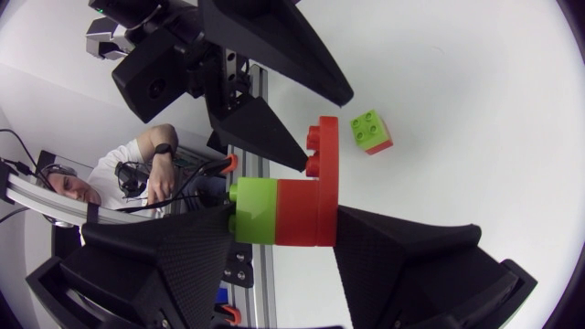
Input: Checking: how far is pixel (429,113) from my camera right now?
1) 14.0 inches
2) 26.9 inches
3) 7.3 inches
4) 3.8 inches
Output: 3
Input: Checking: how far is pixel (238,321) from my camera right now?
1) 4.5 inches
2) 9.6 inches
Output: 2
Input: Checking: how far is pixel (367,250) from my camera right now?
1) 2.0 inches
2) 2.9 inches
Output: 2
